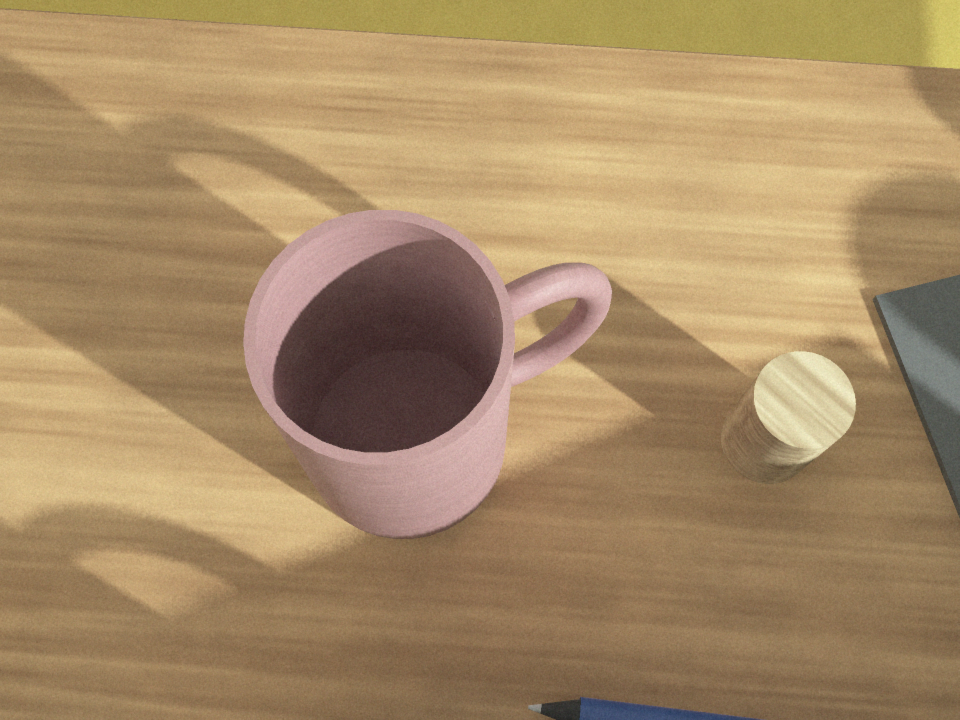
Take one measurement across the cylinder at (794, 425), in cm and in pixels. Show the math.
True size ≈ 2.9 cm
Edges: (752, 383), (821, 453)
Size in the image = √((821 − 752)² + (453 − 383)²) = 98 px
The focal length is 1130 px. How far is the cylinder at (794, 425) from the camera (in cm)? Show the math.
Distance from the camera = focal length × true size ÷ size in the image = 1130 × 2.9 ÷ 98 = 33.4 cm
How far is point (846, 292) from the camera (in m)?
0.404
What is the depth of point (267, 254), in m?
0.408
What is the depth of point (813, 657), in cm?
36.3
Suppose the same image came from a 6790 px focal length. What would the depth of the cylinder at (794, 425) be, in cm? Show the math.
Distance from the camera = focal length × true size ÷ size in the image = 6790 × 2.9 ÷ 98 = 200.9 cm
